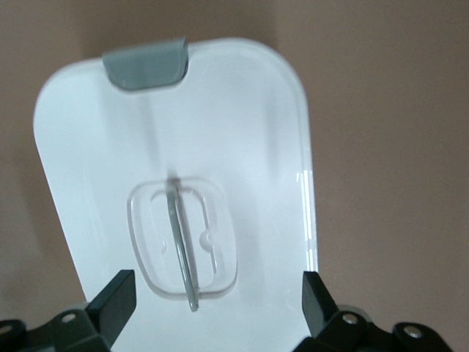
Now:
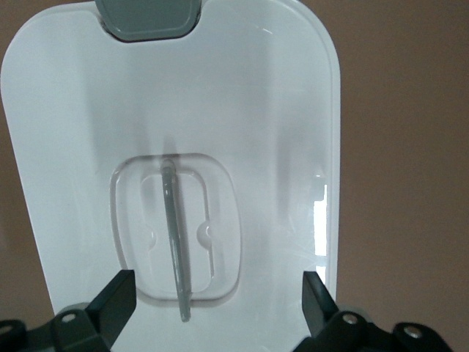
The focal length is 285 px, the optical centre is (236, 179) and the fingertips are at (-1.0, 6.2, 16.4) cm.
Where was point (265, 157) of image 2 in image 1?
[249, 176]
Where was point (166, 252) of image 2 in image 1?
[175, 256]
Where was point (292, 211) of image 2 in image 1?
[276, 218]
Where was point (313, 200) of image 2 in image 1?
[292, 208]
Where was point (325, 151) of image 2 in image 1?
[298, 169]
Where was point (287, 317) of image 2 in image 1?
[280, 303]
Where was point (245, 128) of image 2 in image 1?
[232, 155]
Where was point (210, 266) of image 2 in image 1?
[212, 265]
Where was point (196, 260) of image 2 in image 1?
[200, 261]
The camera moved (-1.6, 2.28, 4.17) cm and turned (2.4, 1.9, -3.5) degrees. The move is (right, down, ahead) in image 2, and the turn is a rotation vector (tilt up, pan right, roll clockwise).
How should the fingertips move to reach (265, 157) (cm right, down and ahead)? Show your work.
In image 1: (249, 176)
Lens distortion: small
Without the rotation = (249, 176) rotated by (-2.4, -1.9, 3.5) degrees = (239, 188)
Shift in y = 188 − 157 = 31 px
Pixels from centre = 188 − 179 = 9 px
Depth = (focal length × move down − pixels from centre × move ahead) ÷ shift = (285 × 2.28 − 9 × 4.17) ÷ 31 = (649.8 − 37.53) ÷ 31 = 612.27 ÷ 31 = 19.8 cm
Right of the camera = (x − centre x) × depth ÷ focal length = (265 − 236) × 19.8 ÷ 285 = 2.0 cm
Down from the camera = (y − centre y) × depth ÷ focal length = (157 − 179) × 19.8 ÷ 285 = -1.5 cm
Offset = (right, down, depth) − fingertips = (2.0, -1.5, 19.8) − (-1.0, 6.2, 16.4) = (3.0, -7.7, 3.4) cm
Would the fingertips close on that exact spot? no
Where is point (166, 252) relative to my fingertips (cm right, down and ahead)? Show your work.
In image 1: (175, 256)
Lens distortion: small
Without the rotation = (175, 256) rotated by (-2.4, -1.9, 3.5) degrees = (159, 265)
Shift in y = 265 − 252 = 13 px
Pixels from centre = 265 − 179 = 86 px
Depth = (focal length × move down − pixels from centre × move ahead) ÷ shift = (285 × 2.28 − 86 × 4.17) ÷ 13 = (649.8 − 358.62) ÷ 13 = 291.18 ÷ 13 = 22.4 cm
Right of the camera = (x − centre x) × depth ÷ focal length = (166 − 236) × 22.4 ÷ 285 = -5.5 cm
Down from the camera = (y − centre y) × depth ÷ focal length = (252 − 179) × 22.4 ÷ 285 = 5.7 cm
Offset = (right, down, depth) − fingertips = (-5.5, 5.7, 22.4) − (-1.0, 6.2, 16.4) = (-4.5, -0.5, 6.0) cm
Would the fingertips close on that exact spot? no
